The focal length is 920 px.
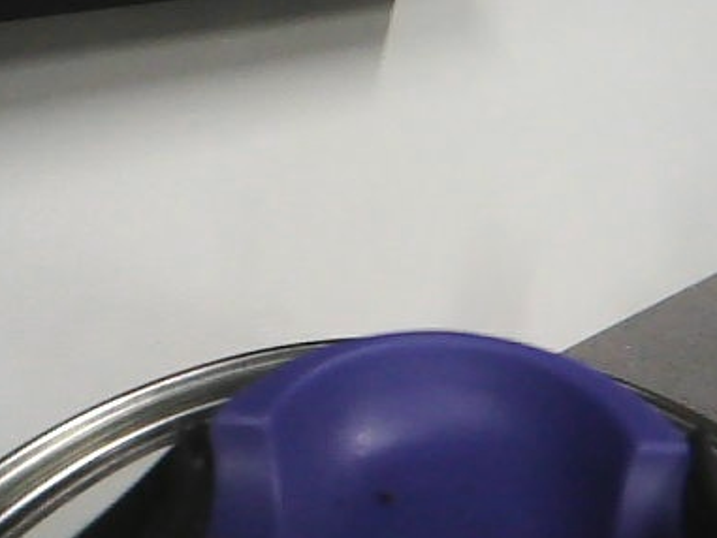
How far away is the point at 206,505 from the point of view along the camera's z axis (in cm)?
9.3

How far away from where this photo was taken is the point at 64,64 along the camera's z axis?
41.8 centimetres

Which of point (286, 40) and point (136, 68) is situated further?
point (286, 40)

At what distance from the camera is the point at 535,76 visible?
0.578 meters

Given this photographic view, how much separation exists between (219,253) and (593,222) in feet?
0.961

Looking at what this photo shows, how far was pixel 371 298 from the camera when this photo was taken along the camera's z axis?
1.808 feet

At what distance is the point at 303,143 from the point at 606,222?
270mm

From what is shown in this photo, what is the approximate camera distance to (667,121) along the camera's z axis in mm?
668

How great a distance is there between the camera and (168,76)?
1.463 ft

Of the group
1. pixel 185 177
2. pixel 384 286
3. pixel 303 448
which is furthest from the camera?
pixel 384 286

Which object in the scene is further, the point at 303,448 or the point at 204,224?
the point at 204,224

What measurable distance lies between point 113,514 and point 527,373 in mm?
51

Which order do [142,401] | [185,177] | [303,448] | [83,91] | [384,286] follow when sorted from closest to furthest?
[303,448]
[142,401]
[83,91]
[185,177]
[384,286]

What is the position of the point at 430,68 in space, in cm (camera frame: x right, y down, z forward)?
(4.1, -11.6, 53.0)

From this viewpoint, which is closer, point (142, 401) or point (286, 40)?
point (142, 401)

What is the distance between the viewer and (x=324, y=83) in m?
0.494

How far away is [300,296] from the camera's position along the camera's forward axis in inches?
20.51

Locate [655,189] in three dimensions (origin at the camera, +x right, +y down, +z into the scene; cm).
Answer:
(22.5, -6.0, 68.5)

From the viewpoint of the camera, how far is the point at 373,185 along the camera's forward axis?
53.0cm

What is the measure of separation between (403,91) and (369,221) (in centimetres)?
7.7

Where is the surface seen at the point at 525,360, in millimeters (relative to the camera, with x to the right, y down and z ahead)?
(21, 11, 114)

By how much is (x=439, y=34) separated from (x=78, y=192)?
219mm

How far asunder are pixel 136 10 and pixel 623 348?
418 mm
